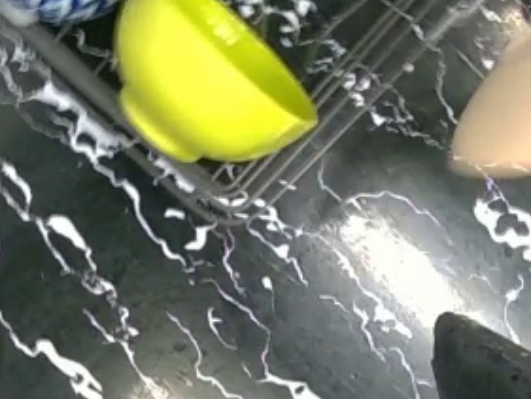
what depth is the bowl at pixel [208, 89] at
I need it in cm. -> Around 31.9 cm.
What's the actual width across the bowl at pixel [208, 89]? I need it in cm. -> Best guess: 9.2 cm.
